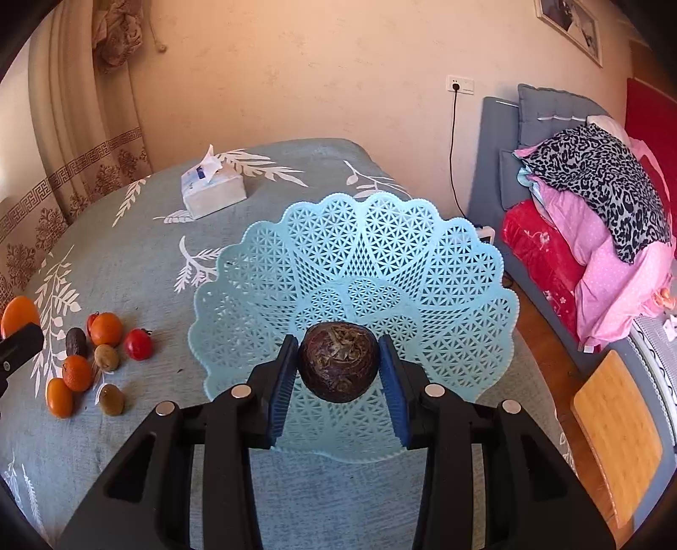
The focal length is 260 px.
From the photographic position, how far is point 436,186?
1321 millimetres

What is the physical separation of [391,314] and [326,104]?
108.5cm

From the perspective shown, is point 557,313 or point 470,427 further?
point 557,313

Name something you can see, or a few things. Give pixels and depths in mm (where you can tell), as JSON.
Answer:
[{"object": "wooden stool", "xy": [618, 432]}, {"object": "red tomato", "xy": [138, 344], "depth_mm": 174}, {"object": "curtain", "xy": [76, 127]}, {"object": "light blue lattice basket", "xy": [381, 254], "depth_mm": 234}, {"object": "tissue box", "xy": [213, 191], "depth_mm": 333}, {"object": "grey-green leaf-print bedspread", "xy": [127, 254], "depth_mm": 296}]

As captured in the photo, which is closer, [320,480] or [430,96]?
[320,480]

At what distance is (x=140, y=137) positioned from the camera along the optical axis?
77.1 cm

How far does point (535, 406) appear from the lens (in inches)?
5.22

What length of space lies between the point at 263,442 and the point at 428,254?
190 millimetres

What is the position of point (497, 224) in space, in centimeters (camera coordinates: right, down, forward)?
(89.6, -29.5, 121.9)

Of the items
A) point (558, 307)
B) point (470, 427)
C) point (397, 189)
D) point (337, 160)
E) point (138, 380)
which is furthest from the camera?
point (558, 307)

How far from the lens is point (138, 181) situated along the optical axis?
45.7 cm

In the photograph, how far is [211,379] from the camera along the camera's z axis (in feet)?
0.418

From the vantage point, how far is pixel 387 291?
216mm

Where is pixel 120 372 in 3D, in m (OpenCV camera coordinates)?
(-0.202, 0.089, 0.171)

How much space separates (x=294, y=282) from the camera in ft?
0.751

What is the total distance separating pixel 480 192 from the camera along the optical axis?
128.9cm

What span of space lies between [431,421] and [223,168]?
1.330 feet

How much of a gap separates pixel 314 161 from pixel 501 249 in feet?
4.008
